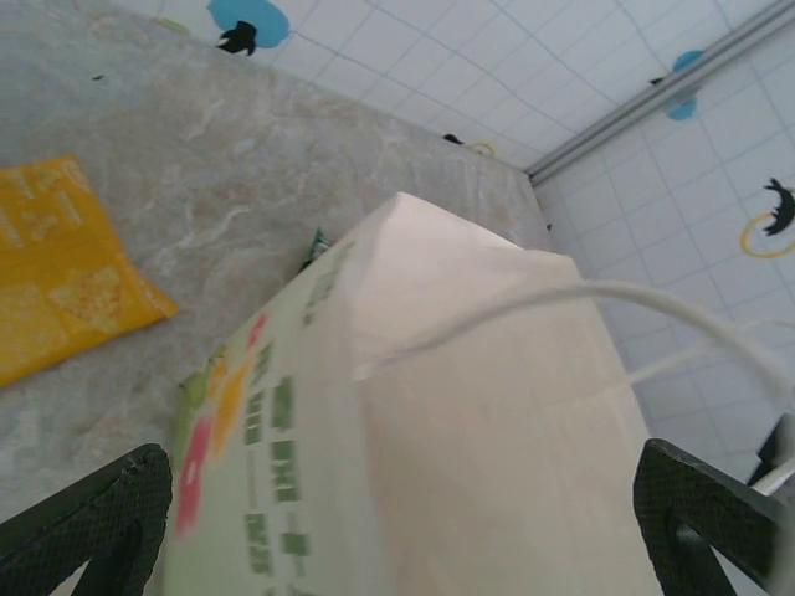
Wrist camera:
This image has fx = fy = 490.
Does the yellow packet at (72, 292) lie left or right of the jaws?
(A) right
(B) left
B
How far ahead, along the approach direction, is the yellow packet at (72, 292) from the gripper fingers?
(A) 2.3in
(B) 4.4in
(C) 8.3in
C
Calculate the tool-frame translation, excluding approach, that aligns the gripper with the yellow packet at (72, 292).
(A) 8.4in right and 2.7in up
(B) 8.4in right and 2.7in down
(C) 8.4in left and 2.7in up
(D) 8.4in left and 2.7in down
D
